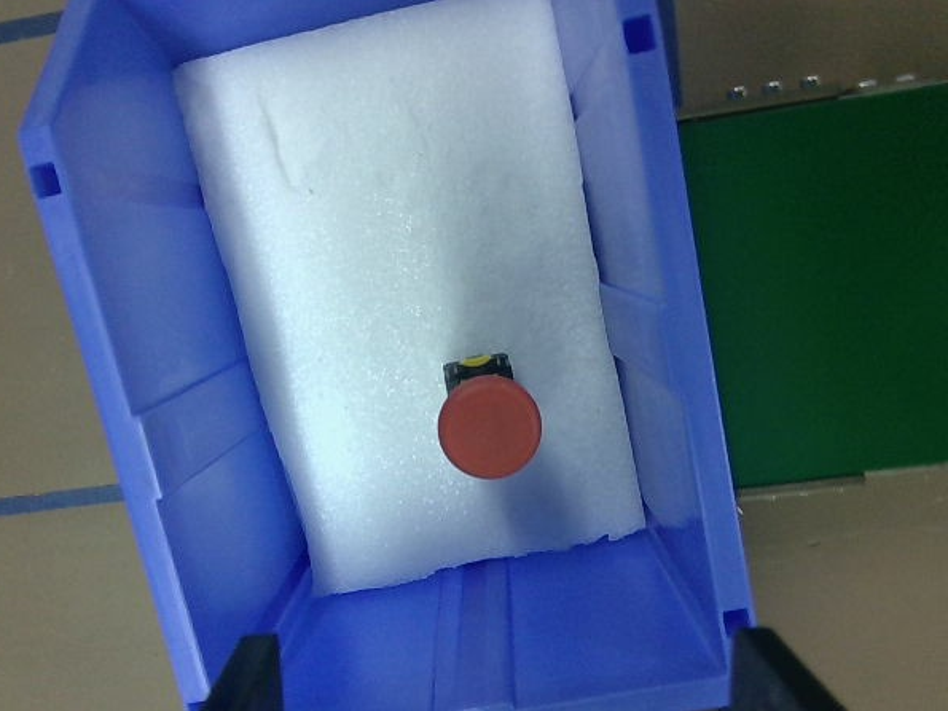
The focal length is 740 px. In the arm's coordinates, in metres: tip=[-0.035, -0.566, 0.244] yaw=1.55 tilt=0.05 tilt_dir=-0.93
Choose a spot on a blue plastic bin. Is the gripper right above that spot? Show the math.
Blue plastic bin: at (478, 652)
Where the gripper would land: (487, 448)
Error right in the picture ≈ -0.006 m
Error up in the picture ≈ -0.067 m
Picture right, in the arm's axes = (cos(yaw), sin(yaw)) = (cos(1.55), sin(1.55)) = (0.021, 1.000)
Picture up, in the arm's axes = (-sin(yaw), cos(yaw)) = (-1.000, 0.021)
Move = error right × picture right + error up × picture up = -0.006 × (0.021, 1.000) + (-0.067) × (-1.000, 0.021) = (0.067, -0.007) m
Goal = tip + move = (-0.035, -0.566) + (0.067, -0.007) = (0.032, -0.573) m
Distance to move = √(0.067² + (-0.007)²) = 0.067 m
Lined up (within 0.02 m)? 0.067 ≥ 0.02, so no
